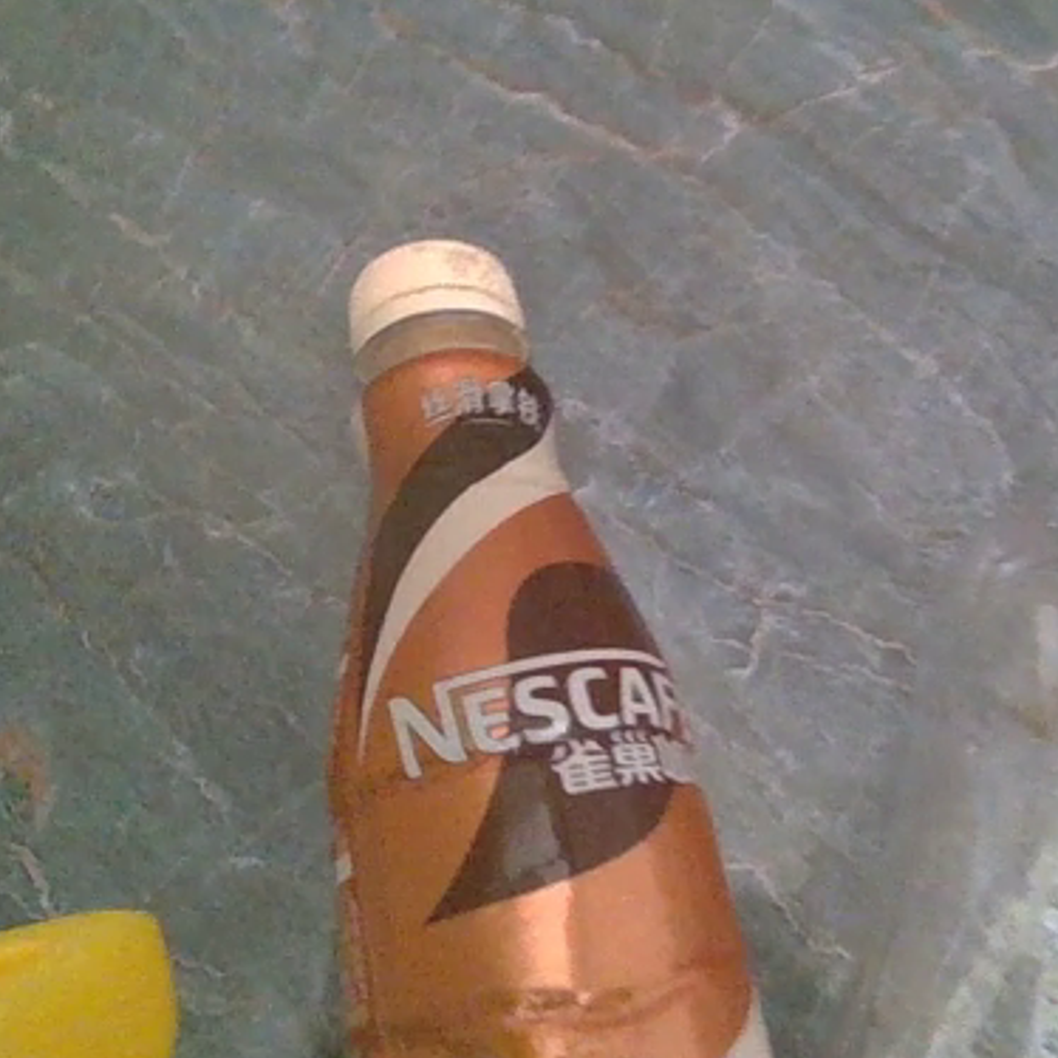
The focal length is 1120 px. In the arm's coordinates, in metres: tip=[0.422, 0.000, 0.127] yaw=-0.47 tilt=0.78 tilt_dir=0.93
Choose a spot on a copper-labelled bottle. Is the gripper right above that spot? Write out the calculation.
Copper-labelled bottle: at (524, 813)
Where the gripper would land: (629, 928)
Offset right in the picture ≈ -0.014 m
Offset up in the picture ≈ 0.014 m
Picture right, in the arm's axes = (cos(yaw), sin(yaw)) = (cos(-0.47), sin(-0.47)) = (0.892, -0.453)
Picture up, in the arm's axes = (-sin(yaw), cos(yaw)) = (0.453, 0.892)
Move = offset right × picture right + offset up × picture up = -0.014 × (0.892, -0.453) + 0.014 × (0.453, 0.892) = (-0.006, 0.019) m
Goal = tip + move = (0.422, 0.000) + (-0.006, 0.019) = (0.416, 0.019) m
Length of the move = √((-0.006)² + 0.019²) = 0.01992 m
Lined up (within 0.02 m)? 0.01992 < 0.02, so yes
